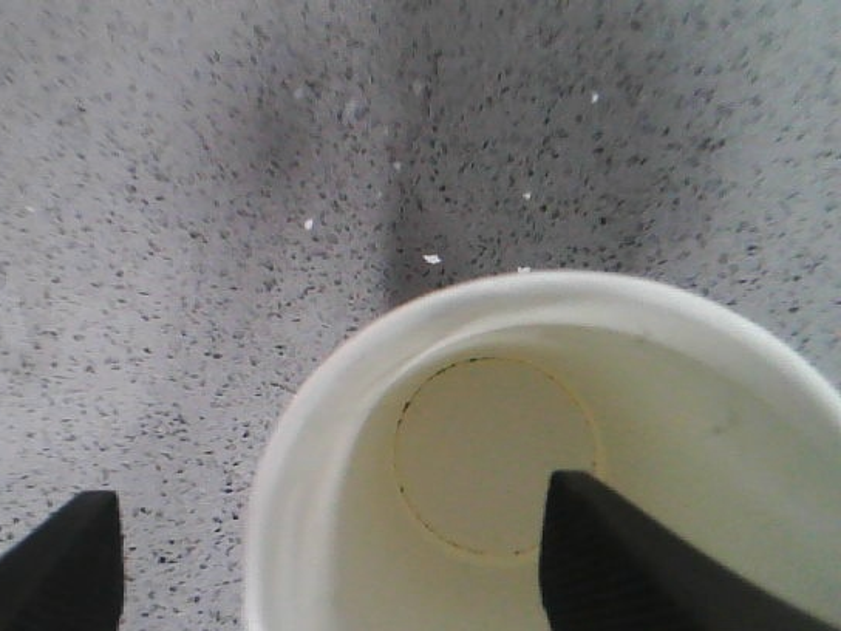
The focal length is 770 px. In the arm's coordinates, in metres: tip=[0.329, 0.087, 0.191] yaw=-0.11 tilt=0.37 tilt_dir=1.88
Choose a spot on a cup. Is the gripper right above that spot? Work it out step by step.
Cup: at (399, 627)
Going straight down, the gripper lands at: (350, 483)
Error right in the image ≈ 0.009 m
Error up in the image ≈ -0.035 m
Image right, in the arm's axes = (cos(yaw), sin(yaw)) = (cos(-0.11), sin(-0.11)) = (0.994, -0.110)
Image up, in the arm's axes = (-sin(yaw), cos(yaw)) = (0.110, 0.994)
Move = error right · image right + error up · image up = 0.009 · (0.994, -0.110) + (-0.035) · (0.110, 0.994) = (0.005, -0.036) m
New position = tip + move = (0.329, 0.087) + (0.005, -0.036) = (0.334, 0.051) m
Length of the move = √(0.005² + (-0.036)²) = 0.036 m
Lined up (within 0.02 m)? 0.036 ≥ 0.02, so no
